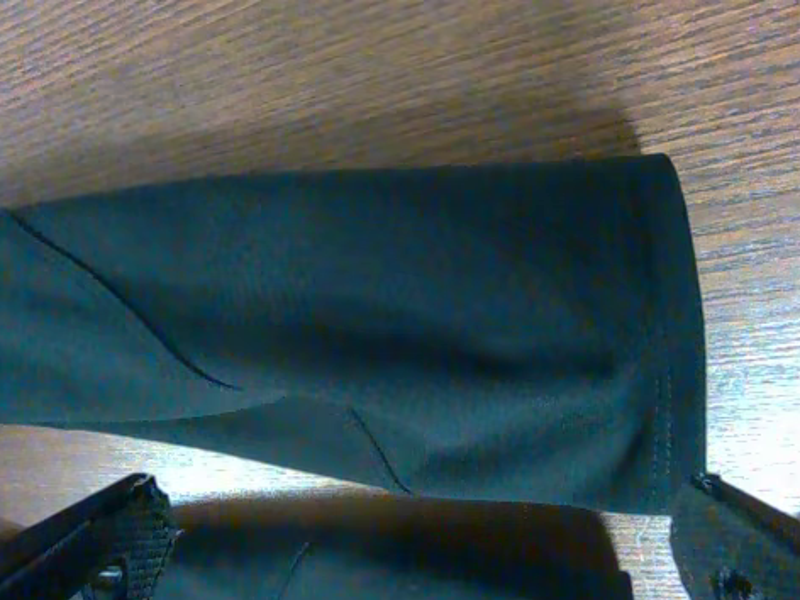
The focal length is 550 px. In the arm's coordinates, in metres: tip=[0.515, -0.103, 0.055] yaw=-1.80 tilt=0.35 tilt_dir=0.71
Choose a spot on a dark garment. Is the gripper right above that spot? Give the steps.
Dark garment: pixel (414, 331)
Spot straight below the gripper: (473, 400)
Offset right in the picture ≈ -0.017 m
Offset up in the picture ≈ 0.016 m
Picture right, in the arm's axes = (cos(yaw), sin(yaw)) = (cos(-1.80), sin(-1.80)) = (-0.227, -0.974)
Picture up, in the arm's axes = (-sin(yaw), cos(yaw)) = (0.974, -0.227)
Move = offset right × picture right + offset up × picture up = -0.017 × (-0.227, -0.974) + 0.016 × (0.974, -0.227) = (0.019, 0.013) m
New position = tip + move = (0.515, -0.103) + (0.019, 0.013) = (0.534, -0.090) m
Distance to move = √(0.019² + 0.013²) = 0.023 m
Lined up (within 0.02 m)? 0.023 ≥ 0.02, so no
